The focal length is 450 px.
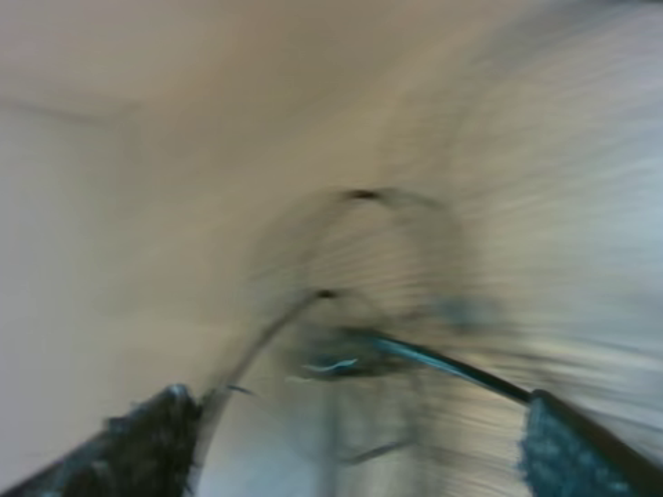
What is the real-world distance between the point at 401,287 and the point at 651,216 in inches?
6.12

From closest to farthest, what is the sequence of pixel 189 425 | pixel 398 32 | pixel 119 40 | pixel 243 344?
pixel 189 425 → pixel 398 32 → pixel 243 344 → pixel 119 40

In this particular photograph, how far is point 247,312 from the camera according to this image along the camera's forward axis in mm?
455

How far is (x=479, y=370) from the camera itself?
0.26 meters

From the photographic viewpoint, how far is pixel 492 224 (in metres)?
0.25

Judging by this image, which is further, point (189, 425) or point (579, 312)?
point (579, 312)

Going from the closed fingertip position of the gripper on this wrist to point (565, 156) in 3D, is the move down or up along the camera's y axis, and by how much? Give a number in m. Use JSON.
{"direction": "up", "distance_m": 0.082}

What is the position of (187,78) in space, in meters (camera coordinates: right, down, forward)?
(-0.179, -0.214, 0.574)

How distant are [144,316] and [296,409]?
37.4 centimetres

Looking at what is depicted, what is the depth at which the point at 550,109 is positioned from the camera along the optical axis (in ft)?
0.74

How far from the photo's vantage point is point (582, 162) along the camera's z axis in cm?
21.3

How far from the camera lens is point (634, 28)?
195 mm

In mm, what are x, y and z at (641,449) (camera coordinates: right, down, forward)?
(143, 93, 193)

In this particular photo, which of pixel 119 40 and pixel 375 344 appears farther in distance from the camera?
pixel 119 40

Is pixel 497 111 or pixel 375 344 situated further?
pixel 375 344

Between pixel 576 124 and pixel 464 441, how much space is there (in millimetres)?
191

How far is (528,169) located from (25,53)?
2.315 ft

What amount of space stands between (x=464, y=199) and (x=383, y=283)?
0.09 meters

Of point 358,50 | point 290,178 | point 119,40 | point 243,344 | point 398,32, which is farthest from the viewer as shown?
point 119,40

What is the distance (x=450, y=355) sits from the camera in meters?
0.27

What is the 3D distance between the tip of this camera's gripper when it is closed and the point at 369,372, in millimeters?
239

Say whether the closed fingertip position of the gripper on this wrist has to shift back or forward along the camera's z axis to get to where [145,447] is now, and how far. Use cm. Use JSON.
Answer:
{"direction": "back", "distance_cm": 2.1}

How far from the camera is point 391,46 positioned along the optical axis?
31.1 centimetres

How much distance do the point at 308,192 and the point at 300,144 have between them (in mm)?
44

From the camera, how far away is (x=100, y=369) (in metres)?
0.86

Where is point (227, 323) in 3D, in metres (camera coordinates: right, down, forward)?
(-0.109, 0.080, 0.487)

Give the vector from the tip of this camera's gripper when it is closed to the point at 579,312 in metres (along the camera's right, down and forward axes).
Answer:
(0.116, -0.002, 0.120)
